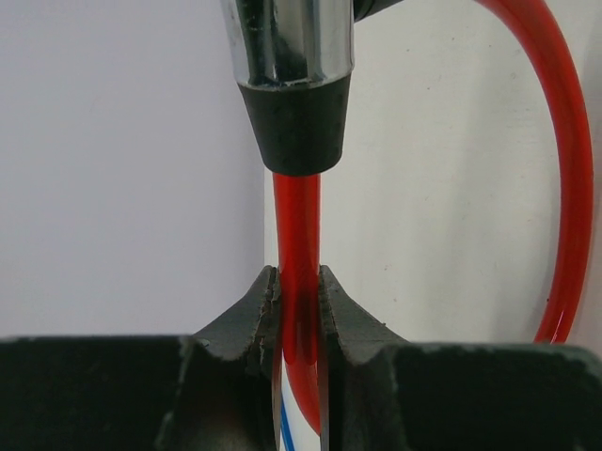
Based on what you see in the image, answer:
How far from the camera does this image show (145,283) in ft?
1.785

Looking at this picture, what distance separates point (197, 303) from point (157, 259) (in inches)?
3.76

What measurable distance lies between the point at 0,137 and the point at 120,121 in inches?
5.33

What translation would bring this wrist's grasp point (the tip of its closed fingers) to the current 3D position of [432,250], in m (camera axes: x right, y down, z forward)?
(0.094, -0.003, 0.117)

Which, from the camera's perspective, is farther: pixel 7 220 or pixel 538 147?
pixel 7 220

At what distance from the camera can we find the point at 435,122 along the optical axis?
0.836 ft

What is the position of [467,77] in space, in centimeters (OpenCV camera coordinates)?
(10.4, -9.5, 22.9)

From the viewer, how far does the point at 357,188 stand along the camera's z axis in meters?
0.343

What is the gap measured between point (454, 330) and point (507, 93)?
15.4cm

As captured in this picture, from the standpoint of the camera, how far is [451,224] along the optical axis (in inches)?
9.79

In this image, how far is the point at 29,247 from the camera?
474 mm

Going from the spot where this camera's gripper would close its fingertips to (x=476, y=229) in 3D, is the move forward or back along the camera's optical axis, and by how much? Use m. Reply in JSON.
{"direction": "forward", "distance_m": 0.082}

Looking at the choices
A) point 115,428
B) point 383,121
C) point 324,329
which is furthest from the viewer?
point 383,121

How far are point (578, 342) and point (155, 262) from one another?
0.507 meters

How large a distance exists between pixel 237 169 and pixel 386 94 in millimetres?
319

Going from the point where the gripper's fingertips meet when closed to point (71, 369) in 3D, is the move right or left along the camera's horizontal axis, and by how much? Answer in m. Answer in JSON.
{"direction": "left", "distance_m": 0.021}

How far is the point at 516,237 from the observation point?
0.208m

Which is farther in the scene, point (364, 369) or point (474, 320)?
point (474, 320)

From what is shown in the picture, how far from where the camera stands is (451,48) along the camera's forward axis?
0.779 ft

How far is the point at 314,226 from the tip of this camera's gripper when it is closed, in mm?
53

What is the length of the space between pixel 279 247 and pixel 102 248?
488mm

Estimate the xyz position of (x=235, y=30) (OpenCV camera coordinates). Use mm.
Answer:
(-12, -36, 65)

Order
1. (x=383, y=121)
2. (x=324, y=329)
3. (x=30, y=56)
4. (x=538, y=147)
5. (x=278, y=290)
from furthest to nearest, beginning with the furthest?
(x=30, y=56) → (x=383, y=121) → (x=538, y=147) → (x=278, y=290) → (x=324, y=329)

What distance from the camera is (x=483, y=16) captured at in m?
0.215

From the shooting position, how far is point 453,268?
9.83 inches

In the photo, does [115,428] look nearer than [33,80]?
Yes

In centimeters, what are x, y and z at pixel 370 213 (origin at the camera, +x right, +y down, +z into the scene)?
(6.1, -1.4, 32.8)
